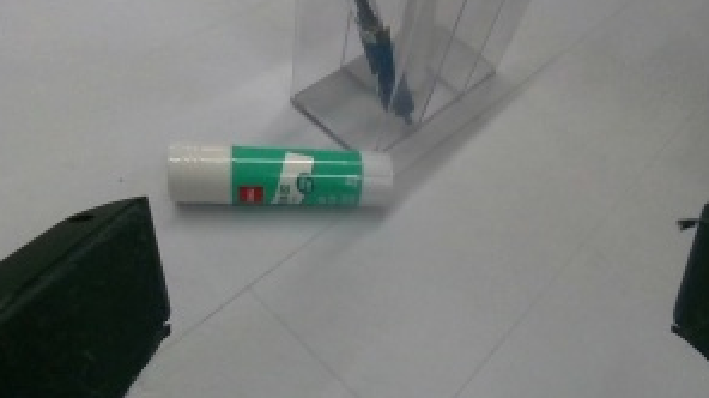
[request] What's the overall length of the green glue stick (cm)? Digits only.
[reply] 9.4
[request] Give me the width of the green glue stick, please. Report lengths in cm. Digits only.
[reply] 2.4
